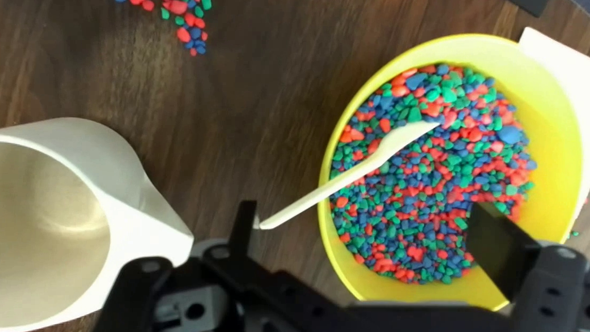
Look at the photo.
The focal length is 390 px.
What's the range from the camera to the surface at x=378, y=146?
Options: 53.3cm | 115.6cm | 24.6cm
24.6cm
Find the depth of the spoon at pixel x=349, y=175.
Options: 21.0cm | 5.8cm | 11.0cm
21.0cm
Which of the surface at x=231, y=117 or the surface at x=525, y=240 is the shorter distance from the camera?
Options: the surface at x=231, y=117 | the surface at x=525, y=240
the surface at x=525, y=240
